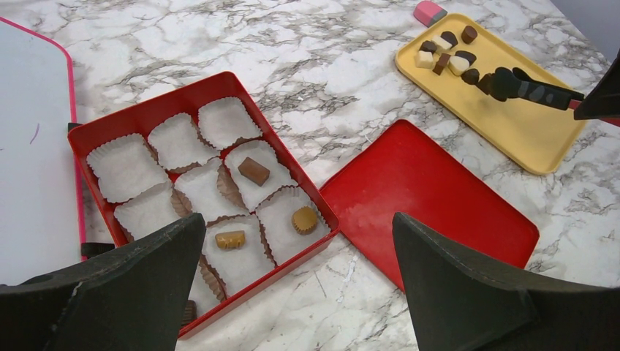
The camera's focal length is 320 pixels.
In the photo, does the brown bar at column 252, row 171 lie right or left of the red box at column 140, row 117?
right

vertically in the picture, does the brown bar go down or up to reach the red box at column 140, row 117?
up

